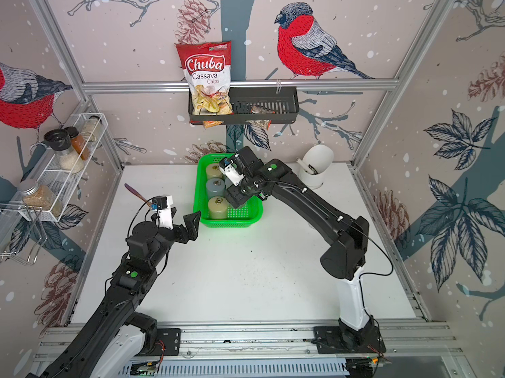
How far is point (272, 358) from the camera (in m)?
0.723
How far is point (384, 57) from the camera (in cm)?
89.8
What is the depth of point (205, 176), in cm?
109.3
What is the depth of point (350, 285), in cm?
55.8
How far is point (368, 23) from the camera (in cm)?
81.4
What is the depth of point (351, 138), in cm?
120.2
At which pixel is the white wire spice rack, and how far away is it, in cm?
(4, 229), 59.0 cm
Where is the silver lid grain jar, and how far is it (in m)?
(39, 196), 0.610 m
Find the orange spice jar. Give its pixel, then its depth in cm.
(78, 142), 76.5 cm
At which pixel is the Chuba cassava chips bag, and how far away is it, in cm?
(207, 65), 82.5 cm
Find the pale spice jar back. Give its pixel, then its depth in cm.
(92, 126), 87.3 cm
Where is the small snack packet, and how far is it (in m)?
(266, 124), 0.910 m
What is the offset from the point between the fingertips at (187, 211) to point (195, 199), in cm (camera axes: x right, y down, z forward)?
-0.3, -2.2, 21.8
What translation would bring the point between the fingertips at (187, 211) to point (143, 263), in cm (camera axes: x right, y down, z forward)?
-7.7, 10.4, -18.1
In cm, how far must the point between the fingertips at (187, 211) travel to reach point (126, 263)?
23.3
